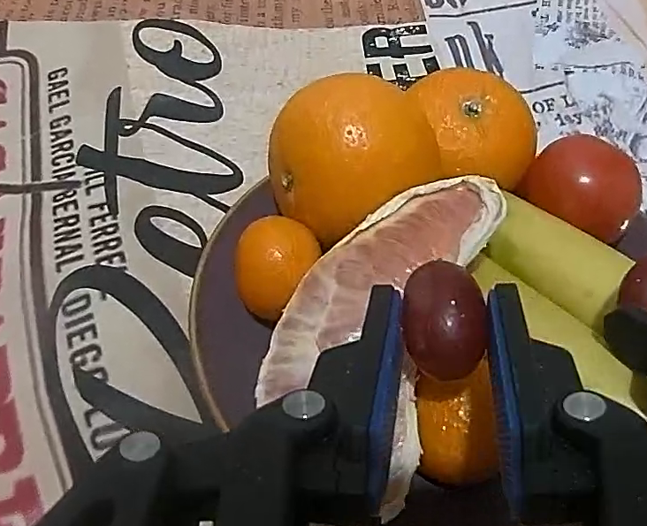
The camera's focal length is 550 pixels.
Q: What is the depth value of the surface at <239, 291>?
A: About 0.179 m.
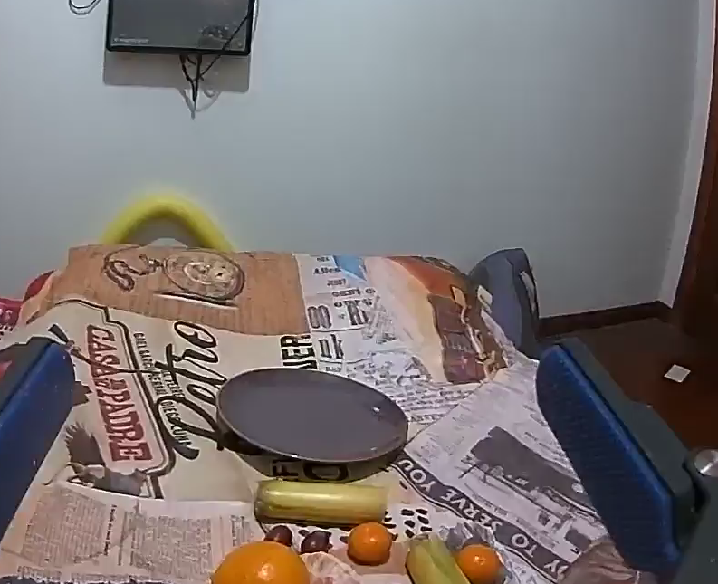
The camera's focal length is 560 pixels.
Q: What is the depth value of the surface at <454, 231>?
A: About 1.824 m.
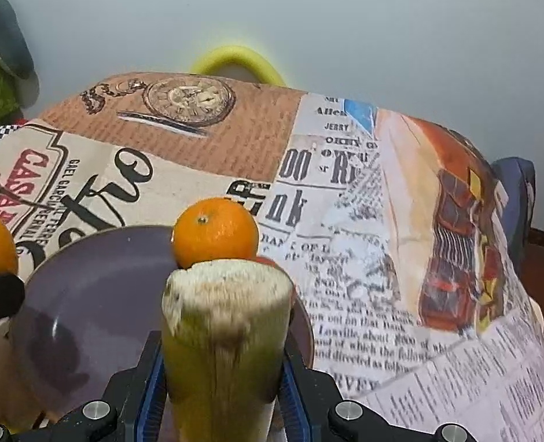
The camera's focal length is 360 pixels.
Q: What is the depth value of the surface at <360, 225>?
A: About 0.324 m.
